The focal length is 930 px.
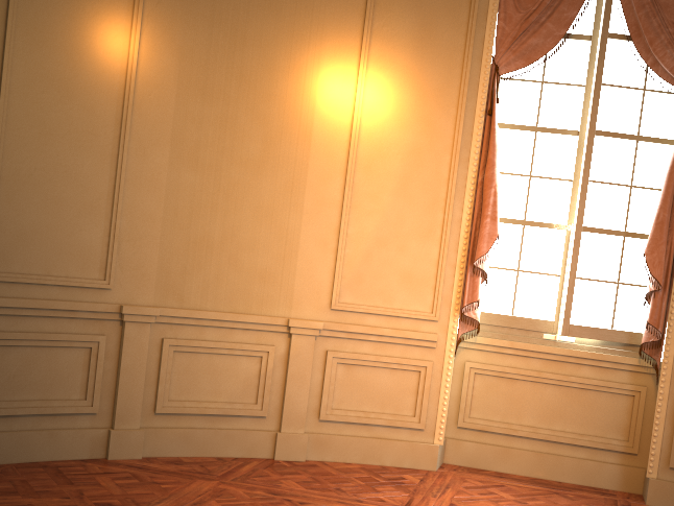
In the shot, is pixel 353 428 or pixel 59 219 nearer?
pixel 59 219

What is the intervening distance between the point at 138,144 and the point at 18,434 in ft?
5.63

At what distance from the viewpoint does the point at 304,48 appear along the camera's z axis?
19.0ft

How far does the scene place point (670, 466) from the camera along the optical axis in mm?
5485

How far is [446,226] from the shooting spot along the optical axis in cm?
590

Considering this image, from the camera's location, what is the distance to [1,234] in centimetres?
499

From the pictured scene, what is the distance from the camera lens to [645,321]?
19.2 ft

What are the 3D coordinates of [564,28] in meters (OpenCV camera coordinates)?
(1.45, -1.42, 5.85)

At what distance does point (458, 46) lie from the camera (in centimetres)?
591

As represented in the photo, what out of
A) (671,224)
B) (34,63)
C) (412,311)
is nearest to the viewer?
(34,63)

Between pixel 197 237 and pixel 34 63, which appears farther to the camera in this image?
pixel 197 237

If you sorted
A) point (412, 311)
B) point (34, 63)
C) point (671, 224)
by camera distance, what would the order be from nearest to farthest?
point (34, 63)
point (671, 224)
point (412, 311)

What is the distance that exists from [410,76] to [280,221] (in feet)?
4.05

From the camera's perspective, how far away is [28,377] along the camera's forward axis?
5.14 meters

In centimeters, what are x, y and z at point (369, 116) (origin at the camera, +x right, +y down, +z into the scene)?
(21, -86, 588)

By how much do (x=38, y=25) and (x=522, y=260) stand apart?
10.5 ft

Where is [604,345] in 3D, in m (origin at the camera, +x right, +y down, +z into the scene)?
(1.75, 0.61, 5.91)

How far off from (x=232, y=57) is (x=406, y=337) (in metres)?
2.00

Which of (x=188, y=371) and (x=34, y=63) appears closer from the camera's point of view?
(x=34, y=63)

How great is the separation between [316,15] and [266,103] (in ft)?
2.08

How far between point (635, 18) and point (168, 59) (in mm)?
2854

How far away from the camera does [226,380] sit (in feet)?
18.8

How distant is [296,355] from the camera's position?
578 cm
